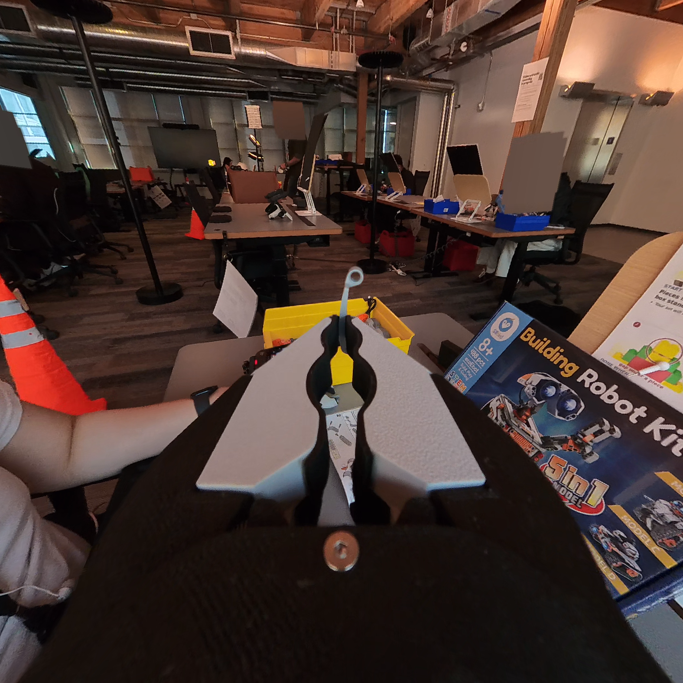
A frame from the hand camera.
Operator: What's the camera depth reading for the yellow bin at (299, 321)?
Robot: ~74 cm.
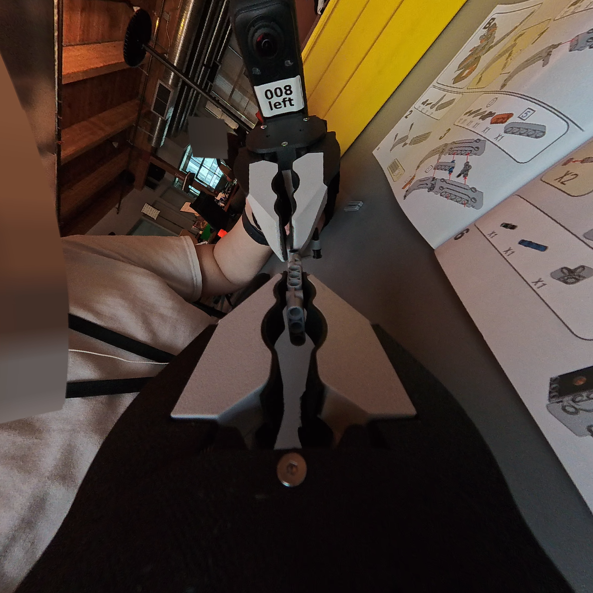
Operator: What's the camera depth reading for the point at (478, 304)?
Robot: ~10 cm.
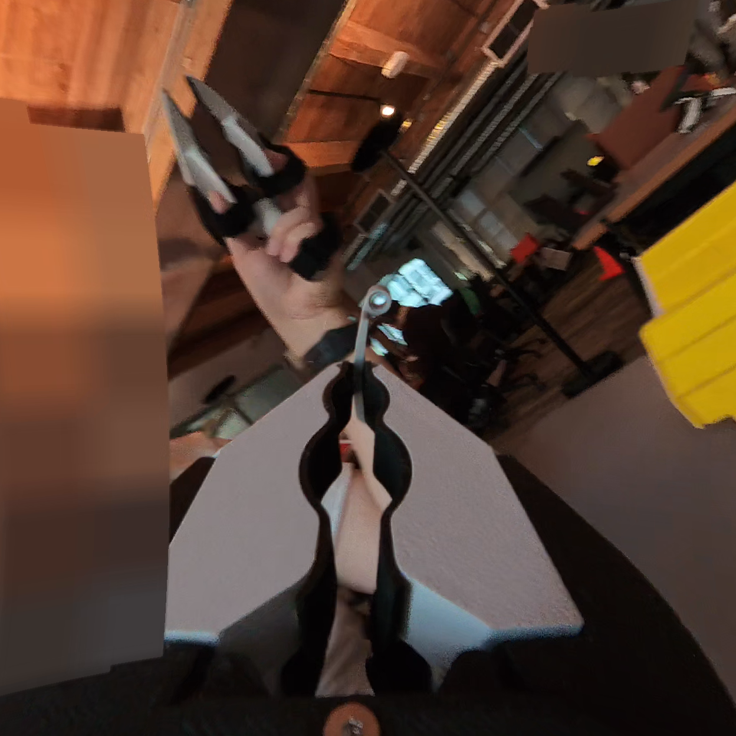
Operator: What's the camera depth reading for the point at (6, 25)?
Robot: ~247 cm.
